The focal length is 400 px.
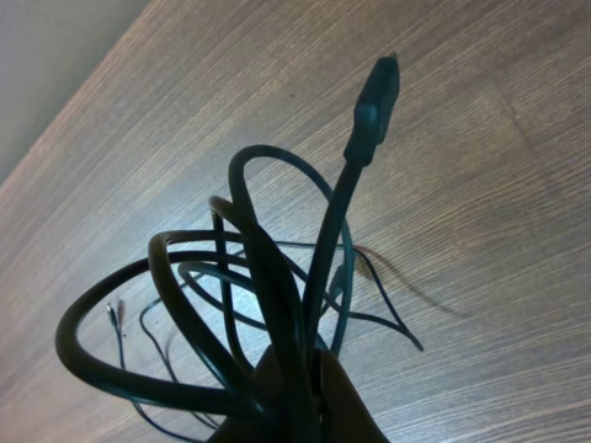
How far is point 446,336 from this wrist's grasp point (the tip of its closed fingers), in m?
0.243

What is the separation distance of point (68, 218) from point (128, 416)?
0.255 metres

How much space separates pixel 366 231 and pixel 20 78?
16.69 inches

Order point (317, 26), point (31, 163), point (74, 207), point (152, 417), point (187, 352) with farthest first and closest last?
point (31, 163)
point (74, 207)
point (152, 417)
point (187, 352)
point (317, 26)

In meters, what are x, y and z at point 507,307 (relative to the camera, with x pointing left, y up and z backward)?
(-0.152, -0.061, -0.282)

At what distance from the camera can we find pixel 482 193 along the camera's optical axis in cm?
28.6

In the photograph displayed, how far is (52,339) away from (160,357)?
201 millimetres

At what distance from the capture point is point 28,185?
1.794 ft

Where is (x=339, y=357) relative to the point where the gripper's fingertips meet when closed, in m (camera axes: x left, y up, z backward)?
(-0.036, -0.083, -0.250)

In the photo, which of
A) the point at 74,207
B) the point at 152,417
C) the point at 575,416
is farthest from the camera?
the point at 74,207

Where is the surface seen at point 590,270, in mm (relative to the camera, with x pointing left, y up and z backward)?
(-195, -32, -257)

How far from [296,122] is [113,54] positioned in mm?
253

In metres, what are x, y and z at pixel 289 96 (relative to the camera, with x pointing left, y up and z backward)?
(0.005, 0.111, -0.354)

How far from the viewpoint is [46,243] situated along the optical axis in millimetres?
535

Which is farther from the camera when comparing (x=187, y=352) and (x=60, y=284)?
(x=60, y=284)

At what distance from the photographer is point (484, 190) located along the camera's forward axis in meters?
0.285

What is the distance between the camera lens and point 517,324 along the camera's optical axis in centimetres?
27.9

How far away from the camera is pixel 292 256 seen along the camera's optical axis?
14.20 inches

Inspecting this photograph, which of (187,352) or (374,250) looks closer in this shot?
(374,250)

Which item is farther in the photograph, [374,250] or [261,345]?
[261,345]

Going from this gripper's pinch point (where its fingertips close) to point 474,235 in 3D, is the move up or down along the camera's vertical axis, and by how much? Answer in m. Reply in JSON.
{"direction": "up", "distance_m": 0.024}

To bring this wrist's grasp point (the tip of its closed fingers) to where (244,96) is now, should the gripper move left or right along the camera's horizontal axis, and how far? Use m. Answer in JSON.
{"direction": "left", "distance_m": 0.050}

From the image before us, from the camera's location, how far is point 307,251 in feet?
1.161

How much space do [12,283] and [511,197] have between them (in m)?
0.645

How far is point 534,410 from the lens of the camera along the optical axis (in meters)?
0.277

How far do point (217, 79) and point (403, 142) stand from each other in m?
0.195

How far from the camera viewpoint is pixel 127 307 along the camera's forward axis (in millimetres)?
467
